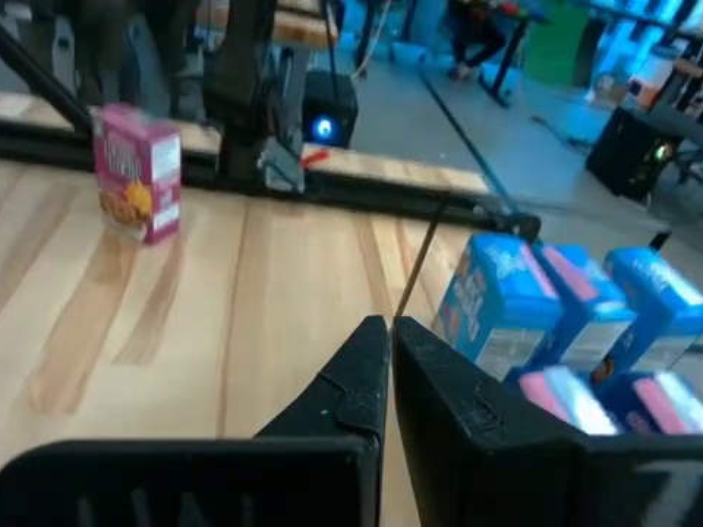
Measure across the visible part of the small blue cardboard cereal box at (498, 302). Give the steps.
True span ≈ 7.5 cm
Edge pixels: (455, 271), (544, 336)
Span in pixels = √((544 − 455)² + (336 − 271)²) = 110 px
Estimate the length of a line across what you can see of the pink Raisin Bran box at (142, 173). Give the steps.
True span ≈ 8.1 cm
Edge pixels: (97, 173), (179, 173)
Span in pixels = 179 − 97 = 82 px
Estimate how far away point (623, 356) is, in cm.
35.0
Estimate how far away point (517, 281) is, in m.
0.292
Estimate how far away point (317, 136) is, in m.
1.915
